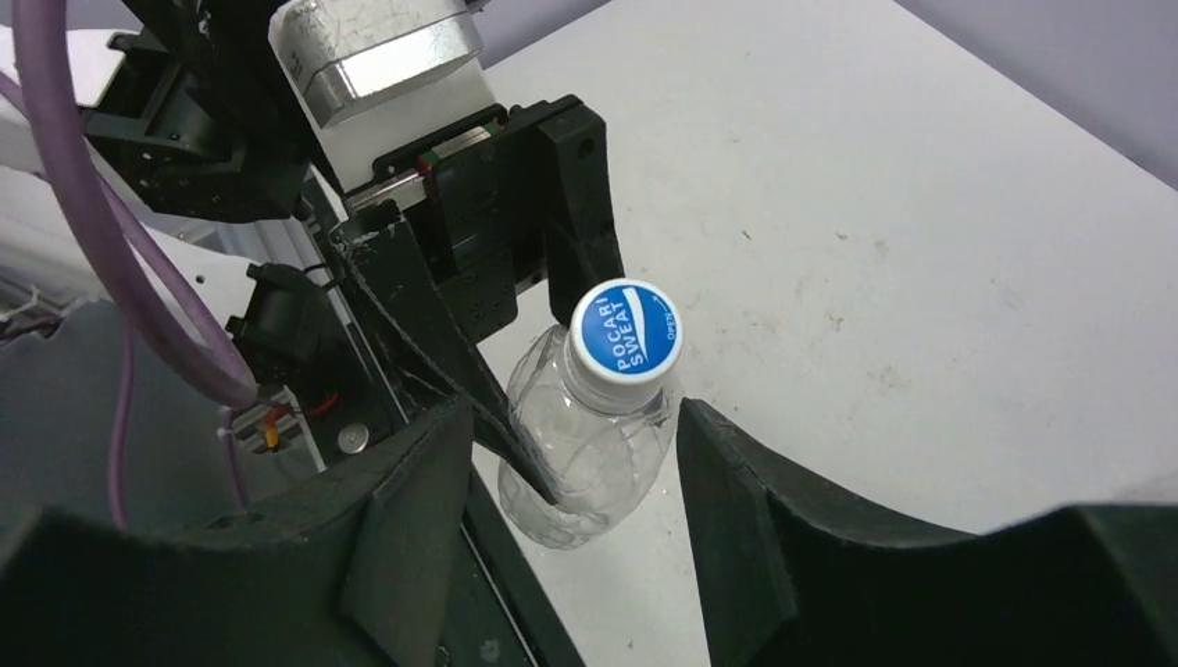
Looking at the picture, what's the actual width of the blue-top cap seen at [627, 325]?
(A) 41 mm (B) 87 mm (C) 60 mm (D) 28 mm
D

Range to the blue-top cap seen at [627, 325]?
(A) 153 mm (B) 340 mm (C) 507 mm (D) 228 mm
A

